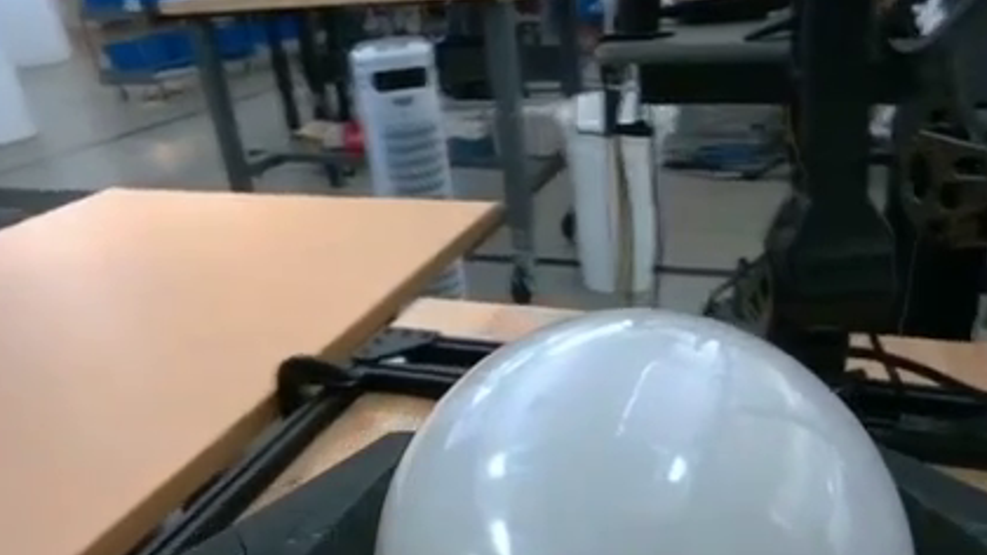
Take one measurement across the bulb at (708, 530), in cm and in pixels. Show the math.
Actual span ≈ 5.6 cm
Edge pixels: (381, 530), (905, 530)
Apparent span = 905 - 381 = 524 px
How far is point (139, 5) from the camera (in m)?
4.947
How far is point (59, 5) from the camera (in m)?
4.751
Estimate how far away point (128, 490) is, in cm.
55.5
